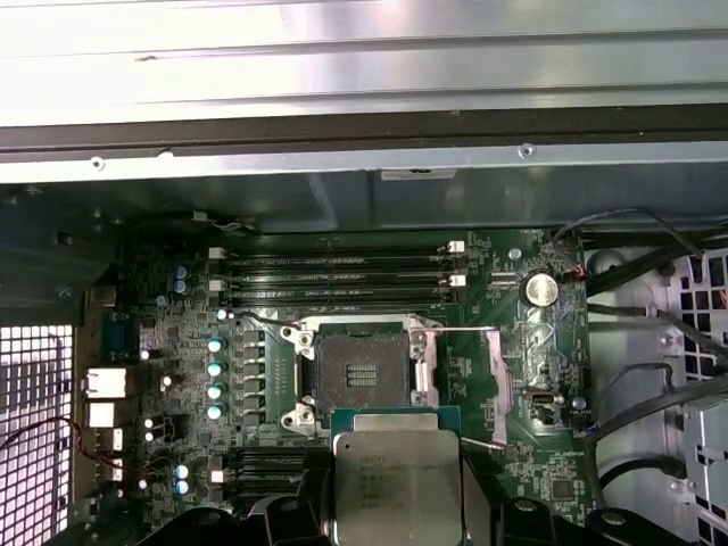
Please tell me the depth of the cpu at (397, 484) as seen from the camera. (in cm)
15.0cm

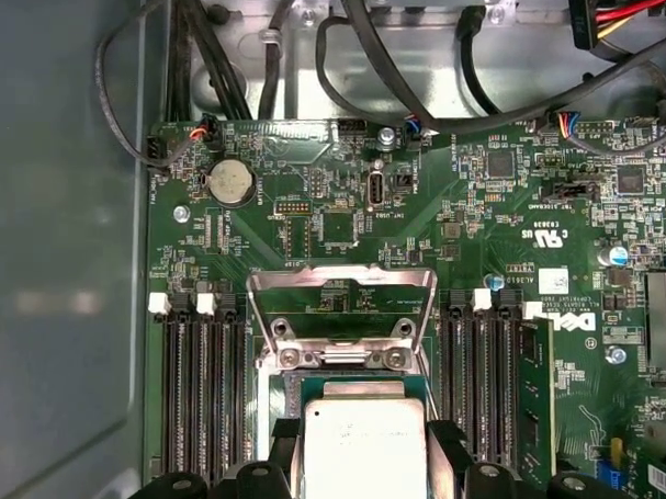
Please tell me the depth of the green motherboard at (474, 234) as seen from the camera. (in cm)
19.7cm

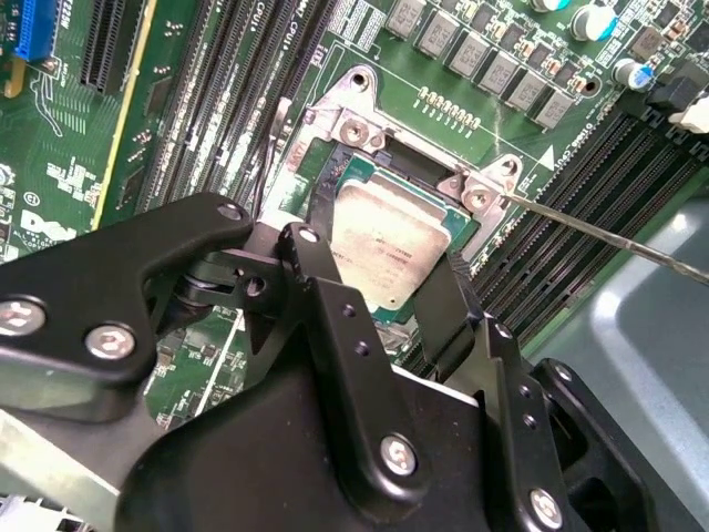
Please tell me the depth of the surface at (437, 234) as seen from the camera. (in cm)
14.7cm

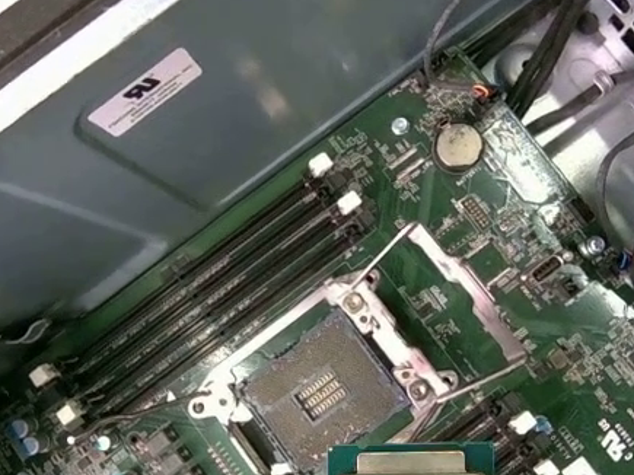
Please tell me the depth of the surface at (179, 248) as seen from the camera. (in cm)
26.6cm

